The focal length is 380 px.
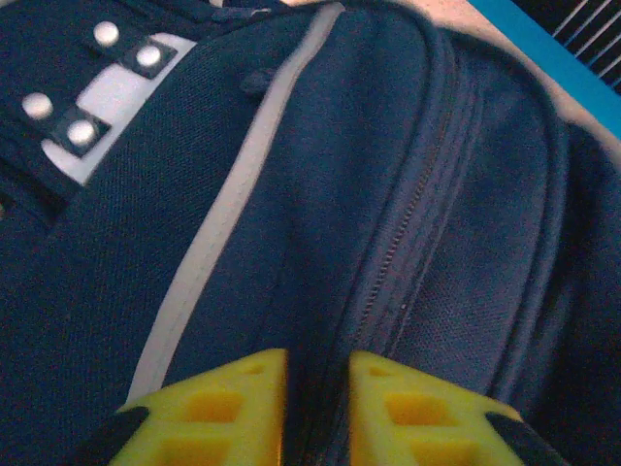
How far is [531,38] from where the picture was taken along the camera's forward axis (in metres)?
0.447

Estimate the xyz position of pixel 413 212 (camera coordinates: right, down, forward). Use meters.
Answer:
(0.027, -0.005, 0.098)

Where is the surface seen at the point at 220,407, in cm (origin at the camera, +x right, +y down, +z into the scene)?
(-1.7, 3.3, 7.1)

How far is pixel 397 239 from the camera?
9.5 centimetres

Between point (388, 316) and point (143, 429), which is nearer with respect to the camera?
point (143, 429)

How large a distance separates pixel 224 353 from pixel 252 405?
1.76 inches

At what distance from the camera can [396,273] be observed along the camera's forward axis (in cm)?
9.5

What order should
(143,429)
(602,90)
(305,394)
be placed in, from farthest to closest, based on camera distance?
(602,90) → (305,394) → (143,429)

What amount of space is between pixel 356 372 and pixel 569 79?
0.505 meters

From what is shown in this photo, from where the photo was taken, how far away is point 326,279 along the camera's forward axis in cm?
10.0

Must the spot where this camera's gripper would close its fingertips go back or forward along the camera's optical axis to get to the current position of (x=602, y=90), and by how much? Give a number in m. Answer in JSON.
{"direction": "forward", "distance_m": 0.344}

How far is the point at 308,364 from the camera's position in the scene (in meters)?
0.097

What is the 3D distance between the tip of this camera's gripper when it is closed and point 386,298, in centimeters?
2.5

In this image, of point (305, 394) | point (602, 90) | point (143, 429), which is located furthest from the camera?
point (602, 90)

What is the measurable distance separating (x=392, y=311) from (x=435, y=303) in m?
0.017

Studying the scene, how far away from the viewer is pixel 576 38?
0.443m

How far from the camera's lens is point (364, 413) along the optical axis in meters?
0.063

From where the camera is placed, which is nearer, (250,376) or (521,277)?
(250,376)

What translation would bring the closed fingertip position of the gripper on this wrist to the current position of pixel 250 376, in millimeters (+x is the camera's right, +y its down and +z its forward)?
(-13, -5, -17)

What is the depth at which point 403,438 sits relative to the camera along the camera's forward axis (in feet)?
0.187

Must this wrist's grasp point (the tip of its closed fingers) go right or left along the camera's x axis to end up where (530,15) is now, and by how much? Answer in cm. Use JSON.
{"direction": "right", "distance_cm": 26.9}

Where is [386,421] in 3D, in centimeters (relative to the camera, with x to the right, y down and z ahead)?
(1.2, 3.1, 6.1)

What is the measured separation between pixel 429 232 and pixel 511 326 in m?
0.036

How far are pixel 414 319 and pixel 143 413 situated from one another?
70 millimetres

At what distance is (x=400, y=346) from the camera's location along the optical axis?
10.3cm

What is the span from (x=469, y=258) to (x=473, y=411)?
5.3 cm
